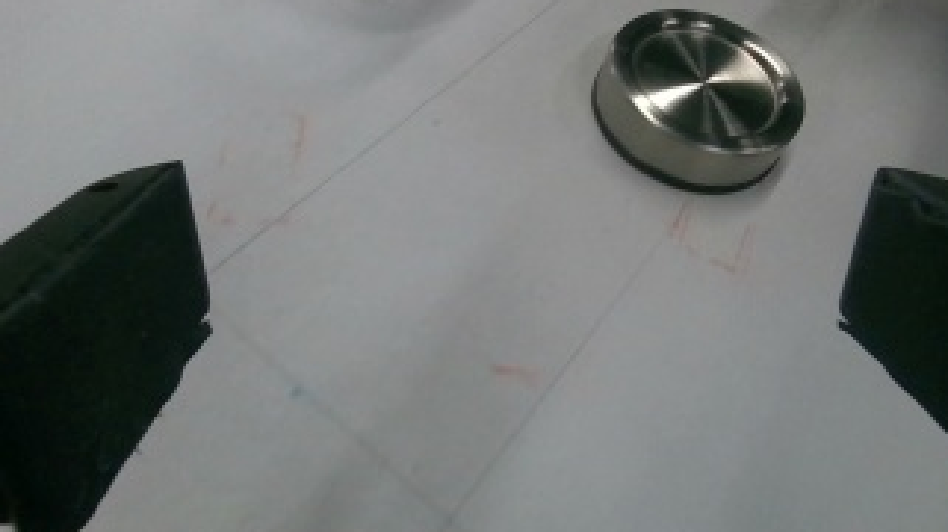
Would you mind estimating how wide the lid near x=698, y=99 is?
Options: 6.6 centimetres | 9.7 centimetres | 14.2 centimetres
6.6 centimetres
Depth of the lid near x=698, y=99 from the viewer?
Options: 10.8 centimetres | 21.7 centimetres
21.7 centimetres
